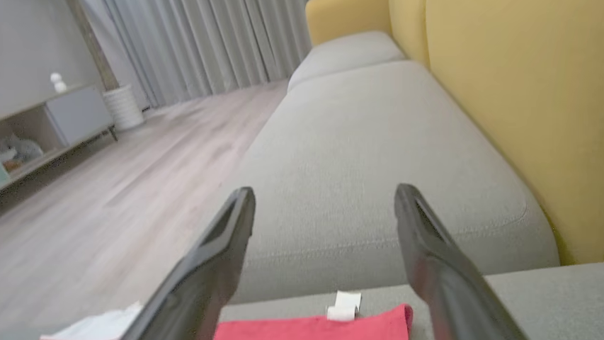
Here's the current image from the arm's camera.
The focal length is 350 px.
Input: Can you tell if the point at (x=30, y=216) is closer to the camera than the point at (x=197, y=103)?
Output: yes
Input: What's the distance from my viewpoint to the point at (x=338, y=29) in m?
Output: 2.51 m
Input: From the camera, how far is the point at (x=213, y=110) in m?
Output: 3.04 m
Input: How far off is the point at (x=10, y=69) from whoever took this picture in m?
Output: 2.49 m
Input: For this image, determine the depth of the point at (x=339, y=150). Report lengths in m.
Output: 0.66 m
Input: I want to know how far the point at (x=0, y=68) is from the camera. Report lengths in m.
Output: 2.42 m
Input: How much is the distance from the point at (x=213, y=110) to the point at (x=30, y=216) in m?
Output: 1.54 m
